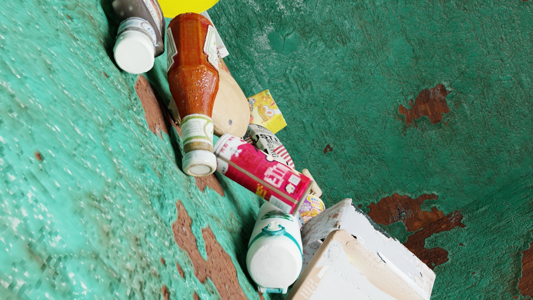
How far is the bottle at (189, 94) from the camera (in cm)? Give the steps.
Opposite edges: (191, 12), (197, 176)
Physical span across the view ≈ 18.6 cm
Span in pixels = √((197 − 191)² + (176 − 12)²) = 164 px
Focal length ≈ 380 px
Distance = focal length × physical span / span in pixels = 380 × 18.6 / 164 = 43.1 cm
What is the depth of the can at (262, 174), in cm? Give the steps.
Opposite edges: (214, 147), (305, 199)
Physical span across the view ≈ 13.7 cm
Span in pixels = √((305 − 214)² + (199 − 147)²) = 105 px
Distance = focal length × physical span / span in pixels = 380 × 13.7 / 105 = 49.6 cm
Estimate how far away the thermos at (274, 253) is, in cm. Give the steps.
Opposite edges: (284, 211), (263, 293)
Physical span across the view ≈ 11.0 cm
Span in pixels = √((284 − 263)² + (293 − 211)²) = 85 px
Distance = focal length × physical span / span in pixels = 380 × 11.0 / 85 = 49.2 cm
